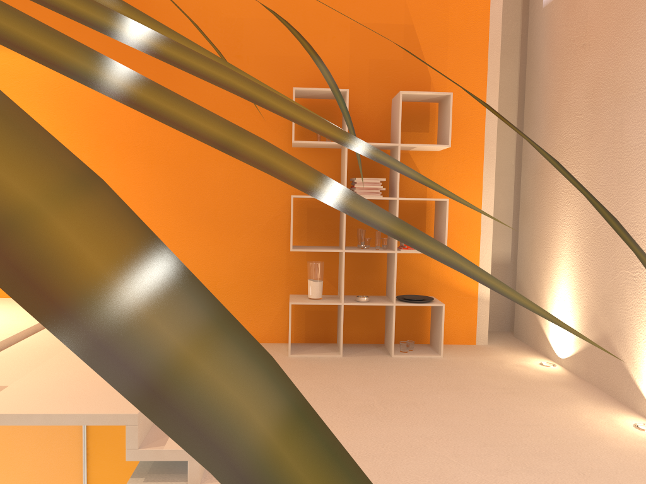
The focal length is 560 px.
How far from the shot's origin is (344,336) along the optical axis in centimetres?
464

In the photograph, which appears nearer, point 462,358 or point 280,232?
point 462,358

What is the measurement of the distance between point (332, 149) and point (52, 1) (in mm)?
4357

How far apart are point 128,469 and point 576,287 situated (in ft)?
12.5

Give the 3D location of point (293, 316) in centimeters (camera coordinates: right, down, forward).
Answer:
(-25, 61, 460)

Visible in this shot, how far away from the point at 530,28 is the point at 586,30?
983 millimetres

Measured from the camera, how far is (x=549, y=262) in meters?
4.36

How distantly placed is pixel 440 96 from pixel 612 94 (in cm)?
117

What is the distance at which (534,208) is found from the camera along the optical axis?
15.3 feet

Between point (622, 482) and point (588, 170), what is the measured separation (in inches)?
83.9

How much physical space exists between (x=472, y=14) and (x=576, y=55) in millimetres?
930

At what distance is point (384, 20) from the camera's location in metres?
4.47

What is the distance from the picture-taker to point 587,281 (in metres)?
3.79

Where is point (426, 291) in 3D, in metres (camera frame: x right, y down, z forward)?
(0.86, 0.41, 4.65)

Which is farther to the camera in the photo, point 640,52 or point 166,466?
point 640,52

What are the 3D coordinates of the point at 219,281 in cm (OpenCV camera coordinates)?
(-84, 32, 455)

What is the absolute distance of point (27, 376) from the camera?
271cm

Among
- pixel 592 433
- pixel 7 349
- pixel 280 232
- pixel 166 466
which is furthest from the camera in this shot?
pixel 280 232

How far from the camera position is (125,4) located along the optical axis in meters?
0.30

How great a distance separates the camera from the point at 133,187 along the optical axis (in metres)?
4.45

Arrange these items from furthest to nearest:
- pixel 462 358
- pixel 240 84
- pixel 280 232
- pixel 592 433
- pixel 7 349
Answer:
pixel 280 232
pixel 462 358
pixel 7 349
pixel 592 433
pixel 240 84

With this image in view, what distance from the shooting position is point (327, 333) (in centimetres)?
463

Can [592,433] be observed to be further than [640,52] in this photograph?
No
